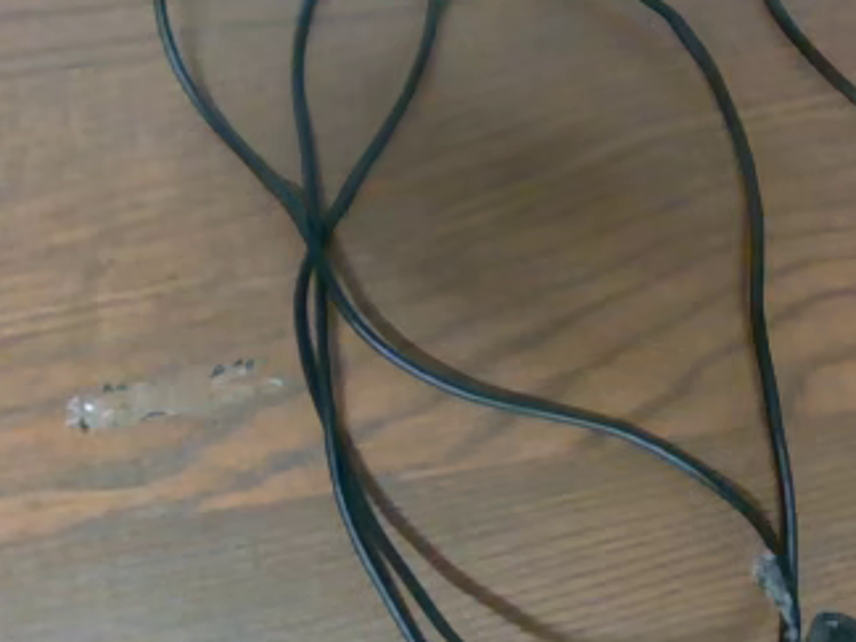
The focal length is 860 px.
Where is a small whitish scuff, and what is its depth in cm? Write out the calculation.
Position in the image: (202, 392)
Endpoints: (68, 415), (281, 378)
Apparent size = sqrt((281 - 68)^2 + (415 - 378)^2) = 216 px
Actual size ≈ 8.2 cm
Depth = focal length * actual size / apparent size = 860 * 8.2 / 216 = 32.6 cm
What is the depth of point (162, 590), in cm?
30.8
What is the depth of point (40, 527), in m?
0.32
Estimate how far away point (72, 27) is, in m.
0.36
